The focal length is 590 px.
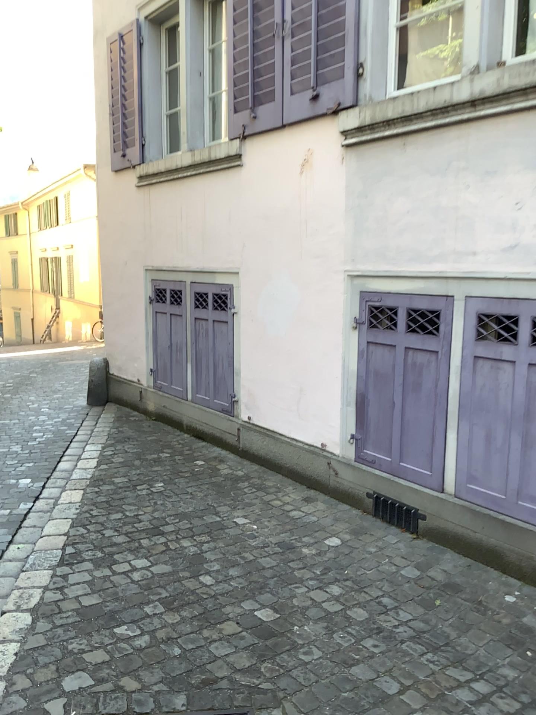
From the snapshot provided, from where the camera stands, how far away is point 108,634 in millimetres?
2385

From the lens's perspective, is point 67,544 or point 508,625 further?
point 67,544

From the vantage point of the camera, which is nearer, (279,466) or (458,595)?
(458,595)

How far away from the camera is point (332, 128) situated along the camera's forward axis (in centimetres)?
389

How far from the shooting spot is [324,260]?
4059 millimetres

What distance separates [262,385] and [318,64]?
2.35m

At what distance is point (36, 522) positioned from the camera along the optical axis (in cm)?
350

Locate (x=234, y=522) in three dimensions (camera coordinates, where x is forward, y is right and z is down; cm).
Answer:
(366, -21, 103)

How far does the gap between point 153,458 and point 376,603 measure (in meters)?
2.49

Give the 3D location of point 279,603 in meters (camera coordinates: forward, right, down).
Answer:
(2.74, 0.05, 1.15)

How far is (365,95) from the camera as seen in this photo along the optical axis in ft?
12.2

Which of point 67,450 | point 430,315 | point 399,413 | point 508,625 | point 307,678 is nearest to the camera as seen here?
point 307,678

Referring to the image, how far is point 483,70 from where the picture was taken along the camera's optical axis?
3.08 meters

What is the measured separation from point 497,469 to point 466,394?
0.44m

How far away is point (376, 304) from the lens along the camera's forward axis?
12.4 feet

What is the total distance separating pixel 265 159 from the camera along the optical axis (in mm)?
4484

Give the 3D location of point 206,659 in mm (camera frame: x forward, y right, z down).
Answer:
(2287, -241, 1171)

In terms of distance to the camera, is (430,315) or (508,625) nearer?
(508,625)

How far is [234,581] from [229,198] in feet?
10.2

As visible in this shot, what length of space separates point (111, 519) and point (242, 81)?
335cm

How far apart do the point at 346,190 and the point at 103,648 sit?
291cm

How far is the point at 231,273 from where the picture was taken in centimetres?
493

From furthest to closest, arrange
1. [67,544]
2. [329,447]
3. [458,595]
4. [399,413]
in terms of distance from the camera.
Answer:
[329,447] > [399,413] > [67,544] > [458,595]
